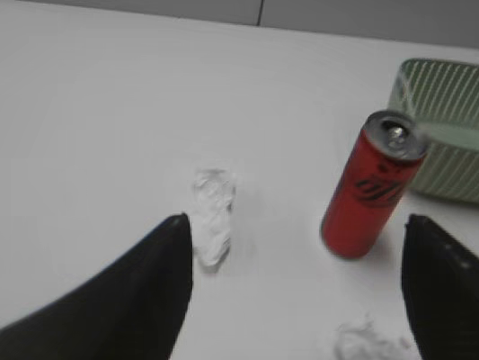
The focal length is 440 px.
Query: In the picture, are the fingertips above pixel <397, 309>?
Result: yes
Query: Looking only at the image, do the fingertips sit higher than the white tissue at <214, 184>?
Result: no
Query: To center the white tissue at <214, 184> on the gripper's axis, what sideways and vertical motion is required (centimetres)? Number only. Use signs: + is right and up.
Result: -7.6, -13.4
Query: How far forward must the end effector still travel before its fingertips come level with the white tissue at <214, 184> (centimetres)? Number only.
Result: 28.3
